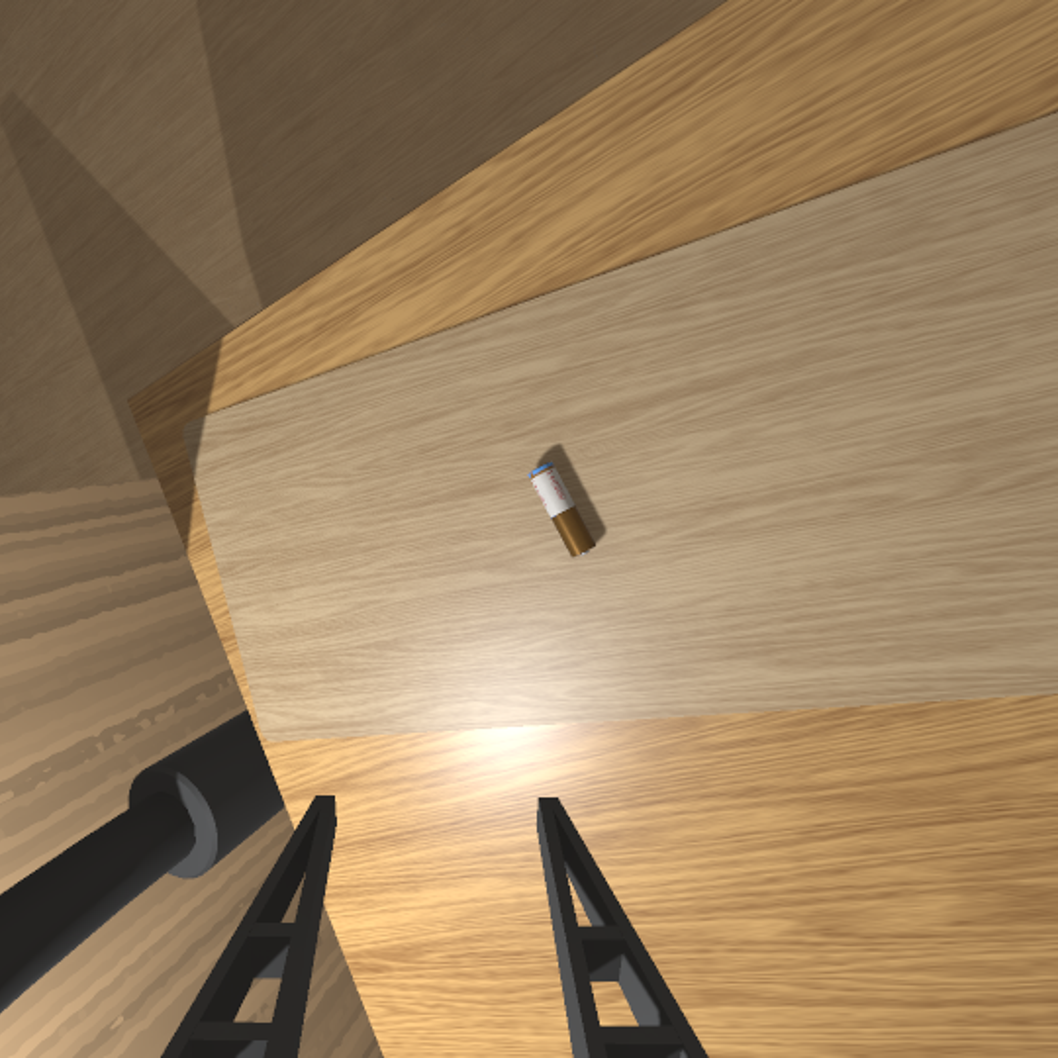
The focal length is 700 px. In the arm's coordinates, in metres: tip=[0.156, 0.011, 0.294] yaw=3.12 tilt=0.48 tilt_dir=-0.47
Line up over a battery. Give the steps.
Battery: at (561, 510)
Where the gripper would land: (658, 540)
Gap right in the image ≈ -0.047 m
Gap up in the image ≈ 0.014 m
Image right, in the arm's axes = (cos(yaw), sin(yaw)) = (cos(3.12), sin(3.12)) = (-1.000, 0.022)
Image up, in the arm's axes = (-sin(yaw), cos(yaw)) = (-0.022, -1.000)
Move = gap right × image right + gap up × image up = -0.047 × (-1.000, 0.022) + 0.014 × (-0.022, -1.000) = (0.047, -0.015) m
Goal = tip + move = (0.156, 0.011) + (0.047, -0.015) = (0.203, -0.004) m
Distance to move = √(0.047² + (-0.015)²) = 0.049 m
Lined up before moving (within 0.02 m)? 0.049 ≥ 0.02, so no
